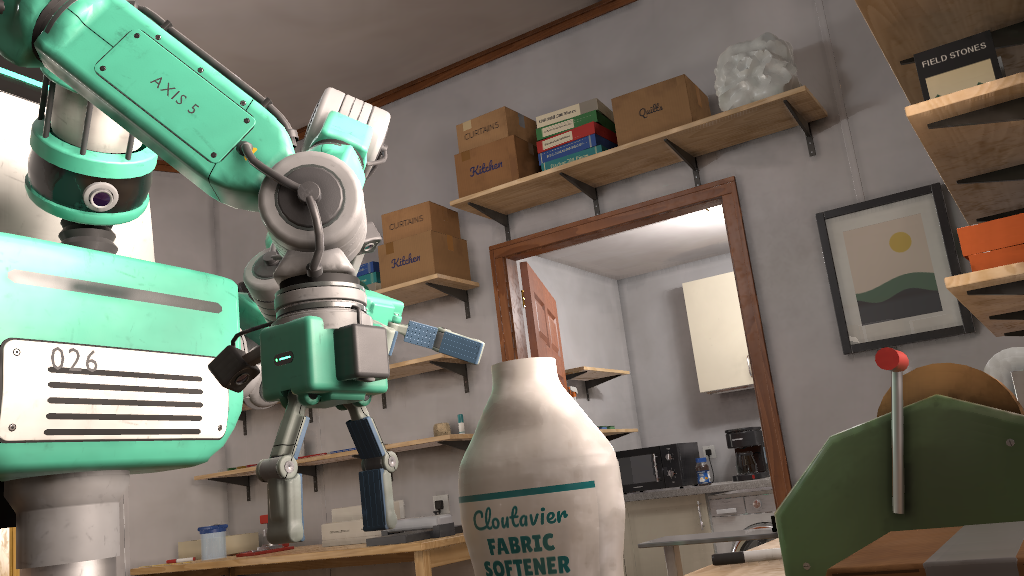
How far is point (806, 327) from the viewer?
322.8cm

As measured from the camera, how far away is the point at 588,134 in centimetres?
349.6

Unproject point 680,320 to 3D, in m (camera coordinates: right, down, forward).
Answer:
(1.161, 0.224, 6.142)

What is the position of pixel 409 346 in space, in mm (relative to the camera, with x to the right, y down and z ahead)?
(-482, 275, 4195)

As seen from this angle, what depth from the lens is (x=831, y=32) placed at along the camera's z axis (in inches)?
130.37

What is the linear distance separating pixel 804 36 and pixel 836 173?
553 mm

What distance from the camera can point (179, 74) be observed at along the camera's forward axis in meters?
0.63

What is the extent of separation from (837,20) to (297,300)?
318.6 cm

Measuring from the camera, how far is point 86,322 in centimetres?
96.4

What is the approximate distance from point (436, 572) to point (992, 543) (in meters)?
3.66

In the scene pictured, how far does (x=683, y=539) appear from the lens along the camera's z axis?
113.4 centimetres

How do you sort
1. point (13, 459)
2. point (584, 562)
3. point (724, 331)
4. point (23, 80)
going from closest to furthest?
point (584, 562) → point (13, 459) → point (23, 80) → point (724, 331)

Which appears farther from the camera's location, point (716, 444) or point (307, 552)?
point (716, 444)

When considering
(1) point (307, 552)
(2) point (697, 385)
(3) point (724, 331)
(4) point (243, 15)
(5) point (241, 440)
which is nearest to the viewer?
(4) point (243, 15)

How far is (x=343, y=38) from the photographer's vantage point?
3.69m

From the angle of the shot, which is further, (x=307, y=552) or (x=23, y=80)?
(x=307, y=552)

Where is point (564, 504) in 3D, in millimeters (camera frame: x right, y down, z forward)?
(32, 132, 542)

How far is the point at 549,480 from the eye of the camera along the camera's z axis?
0.55 meters

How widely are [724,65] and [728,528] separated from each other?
305.1 centimetres

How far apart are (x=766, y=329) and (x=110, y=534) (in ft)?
8.85

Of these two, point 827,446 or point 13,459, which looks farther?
point 827,446

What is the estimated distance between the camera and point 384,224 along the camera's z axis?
13.047 feet

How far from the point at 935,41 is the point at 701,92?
139.3 centimetres
